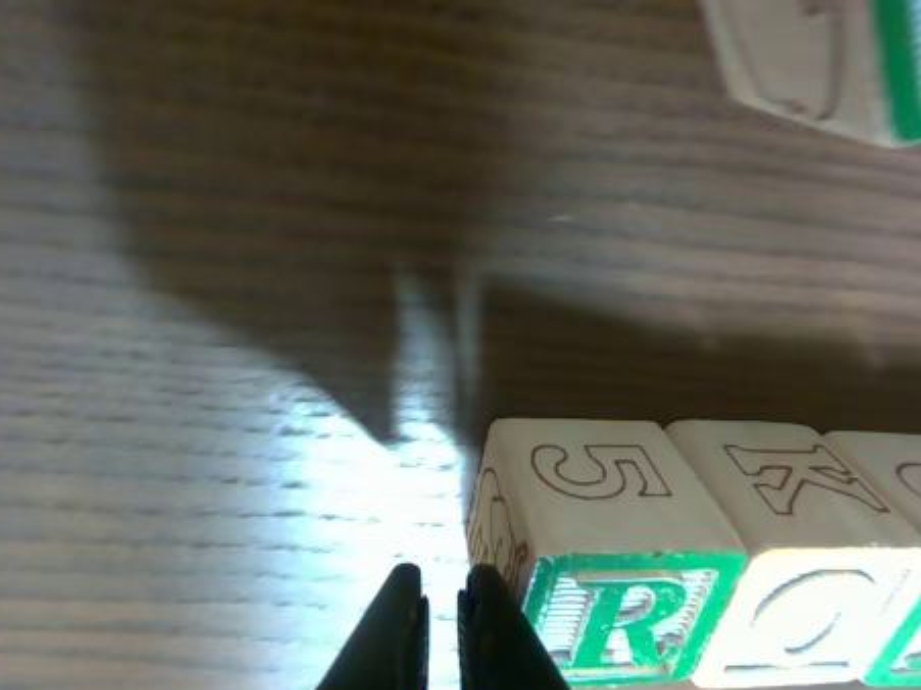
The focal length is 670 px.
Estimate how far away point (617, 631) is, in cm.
9.0
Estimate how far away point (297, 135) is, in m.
0.083
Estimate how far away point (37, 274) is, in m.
0.087
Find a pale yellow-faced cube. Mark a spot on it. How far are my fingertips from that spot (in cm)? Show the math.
Where the fingertips would meet: at (432, 602), depth ≈ 9.5 cm
Pale yellow-faced cube: at (844, 562), depth ≈ 9.0 cm
Ahead = object depth - fingertip depth = 9.0 - 9.5 = -0.5 cm
Right of the fingertips ≈ 5.7 cm
Down from the fingertips ≈ -0.7 cm
Straight-line distance = sqrt(ahead^2 + right^2 + down^2) = sqrt((-0.5)^2 + 5.7^2 + (-0.7)^2) = 5.8 cm
